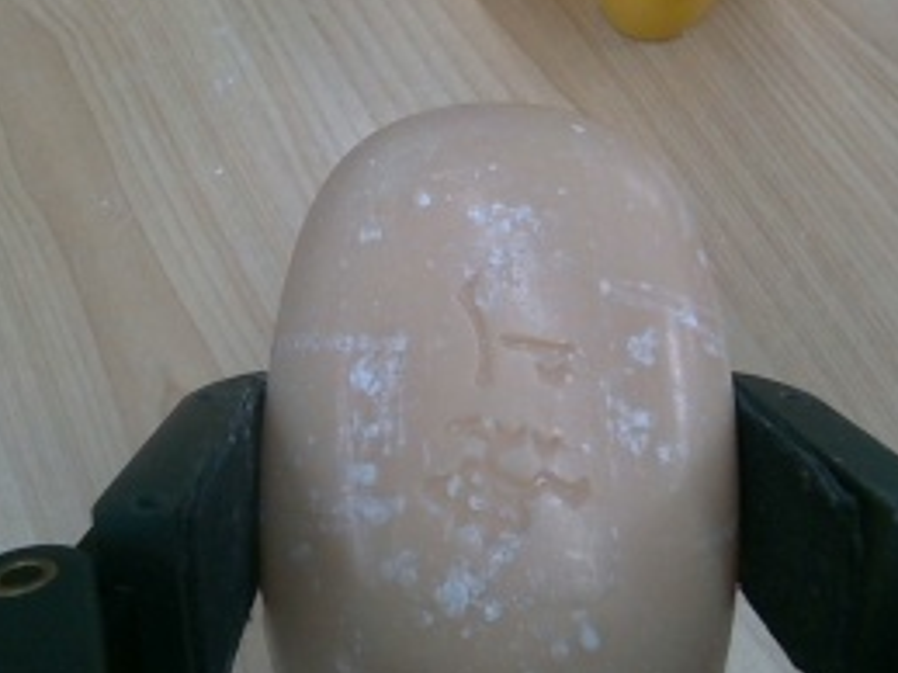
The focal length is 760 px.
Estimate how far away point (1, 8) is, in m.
0.207
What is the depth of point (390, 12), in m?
0.209
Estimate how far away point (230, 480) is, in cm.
7.7
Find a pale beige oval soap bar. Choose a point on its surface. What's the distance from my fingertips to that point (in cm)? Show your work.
Where the fingertips would meet: at (491, 432), depth ≈ 11.2 cm
Pale beige oval soap bar: at (497, 553), depth ≈ 7.4 cm
Forward = object depth - fingertip depth = 7.4 - 11.2 = -3.8 cm
Right of the fingertips ≈ -0.2 cm
Down from the fingertips ≈ 1.0 cm
Distance = sqrt(forward^2 + right^2 + down^2) = sqrt((-3.8)^2 + (-0.2)^2 + 1.0^2) = 3.9 cm
